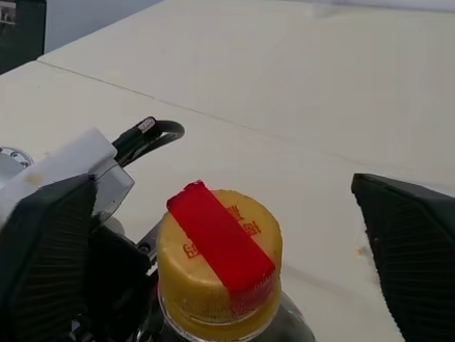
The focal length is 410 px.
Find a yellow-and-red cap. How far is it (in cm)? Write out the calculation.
Pixel: (220, 248)
Opposite edges: (215, 340), (222, 190)
Size in the image = √((222 - 215)² + (340 - 190)²) = 150 px
True size ≈ 3.3 cm
Depth = focal length × true size / size in the image = 410 × 3.3 / 150 = 9.0 cm
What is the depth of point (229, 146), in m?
0.416
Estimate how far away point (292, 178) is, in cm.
36.0
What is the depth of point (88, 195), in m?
0.093
